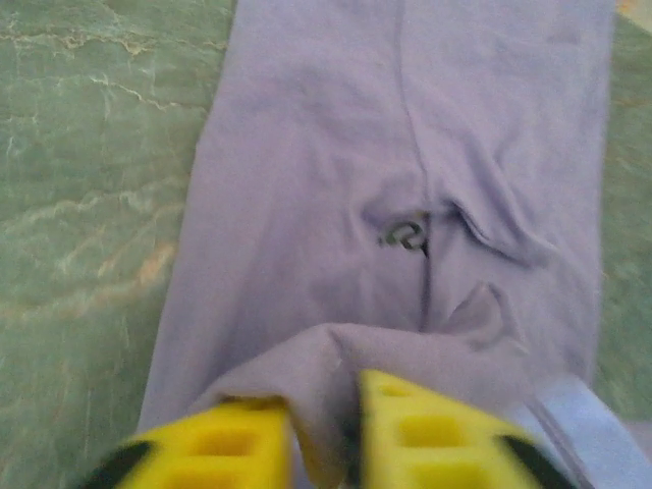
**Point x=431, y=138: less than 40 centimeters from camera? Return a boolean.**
True

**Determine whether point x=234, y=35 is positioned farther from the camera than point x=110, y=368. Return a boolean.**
True

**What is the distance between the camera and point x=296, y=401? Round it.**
Roughly 8 centimeters.

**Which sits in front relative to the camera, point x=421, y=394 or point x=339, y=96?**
Point x=421, y=394 is nearer.

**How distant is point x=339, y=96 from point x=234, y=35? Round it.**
Best guess: 6 centimeters.

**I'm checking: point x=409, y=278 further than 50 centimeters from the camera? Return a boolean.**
False

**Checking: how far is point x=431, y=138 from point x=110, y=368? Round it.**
That's roughly 20 centimeters.

